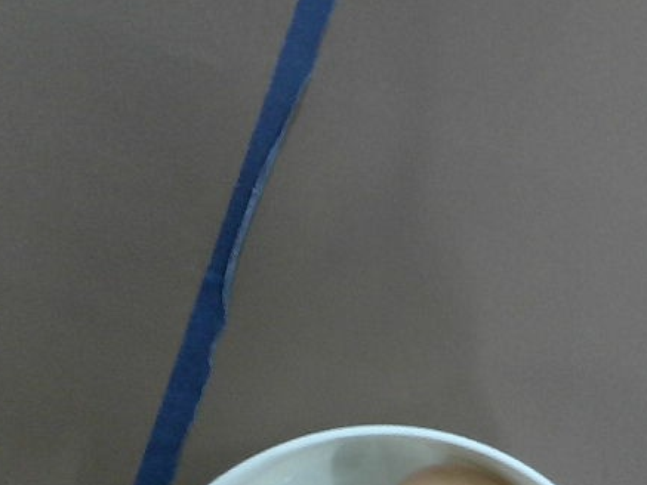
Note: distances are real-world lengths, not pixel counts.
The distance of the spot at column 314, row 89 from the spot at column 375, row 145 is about 2.3 centimeters.
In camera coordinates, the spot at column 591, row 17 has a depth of 19.6 centimeters.
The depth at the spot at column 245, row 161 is 19.8 centimeters.
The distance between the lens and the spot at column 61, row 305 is 19.8 centimeters.
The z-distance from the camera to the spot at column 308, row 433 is 19.3 centimeters.
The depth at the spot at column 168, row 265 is 19.7 centimeters.
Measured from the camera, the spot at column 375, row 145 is 19.7 centimeters away.
